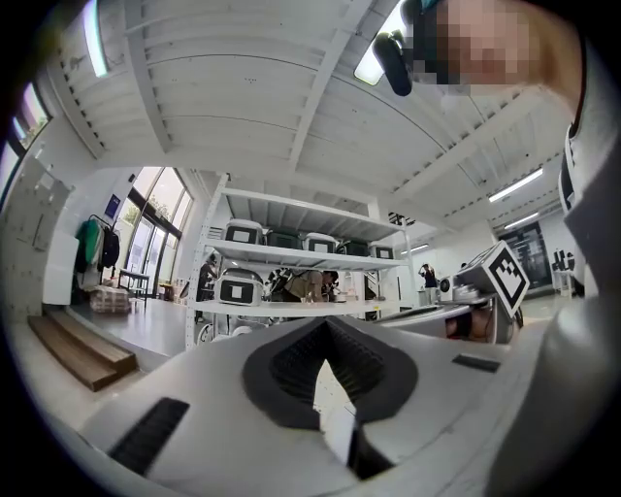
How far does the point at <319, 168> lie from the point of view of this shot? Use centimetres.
Around 204.1 cm
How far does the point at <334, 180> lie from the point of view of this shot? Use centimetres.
Around 208.4 cm
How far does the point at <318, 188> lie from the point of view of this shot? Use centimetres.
Around 210.0 cm
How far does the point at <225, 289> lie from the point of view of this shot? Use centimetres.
Around 86.7 cm
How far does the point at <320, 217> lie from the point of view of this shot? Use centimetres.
Around 142.2 cm
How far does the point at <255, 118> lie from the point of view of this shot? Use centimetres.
Around 123.9 cm
